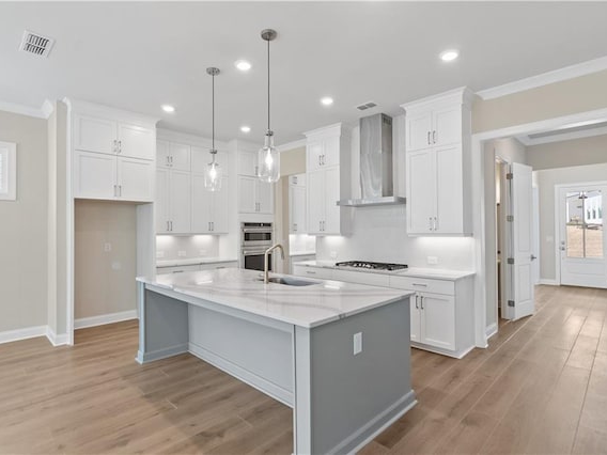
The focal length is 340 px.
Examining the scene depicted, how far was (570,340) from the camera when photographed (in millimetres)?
4293

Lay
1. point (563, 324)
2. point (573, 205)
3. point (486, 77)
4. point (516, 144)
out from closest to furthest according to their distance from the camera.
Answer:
point (486, 77) → point (563, 324) → point (516, 144) → point (573, 205)

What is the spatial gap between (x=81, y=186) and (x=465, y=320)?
15.7 ft

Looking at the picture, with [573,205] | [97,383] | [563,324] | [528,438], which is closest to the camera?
[528,438]

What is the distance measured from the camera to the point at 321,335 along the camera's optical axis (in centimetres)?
197

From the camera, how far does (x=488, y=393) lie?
293cm

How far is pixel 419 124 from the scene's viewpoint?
428cm

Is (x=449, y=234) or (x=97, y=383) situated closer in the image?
(x=97, y=383)

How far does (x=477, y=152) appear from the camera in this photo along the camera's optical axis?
13.3 feet

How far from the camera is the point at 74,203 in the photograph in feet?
13.8

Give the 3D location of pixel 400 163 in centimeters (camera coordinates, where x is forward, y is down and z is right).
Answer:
(486, -88, 134)

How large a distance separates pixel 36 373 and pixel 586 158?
26.4 ft

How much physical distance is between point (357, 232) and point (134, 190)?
3262mm

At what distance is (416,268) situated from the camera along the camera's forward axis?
455 centimetres

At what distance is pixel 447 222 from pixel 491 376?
5.38 ft

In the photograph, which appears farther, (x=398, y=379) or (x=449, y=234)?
(x=449, y=234)

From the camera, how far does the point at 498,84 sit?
3.78 meters

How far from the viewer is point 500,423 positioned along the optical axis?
8.13 feet

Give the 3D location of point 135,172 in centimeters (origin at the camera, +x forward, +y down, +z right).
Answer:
(462, -75, -231)

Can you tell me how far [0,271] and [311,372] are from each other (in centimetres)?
430

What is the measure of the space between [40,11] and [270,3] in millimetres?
1633

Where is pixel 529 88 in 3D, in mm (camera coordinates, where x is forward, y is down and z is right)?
(3683, -1446, 2336)

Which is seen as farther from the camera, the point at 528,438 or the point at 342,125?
the point at 342,125
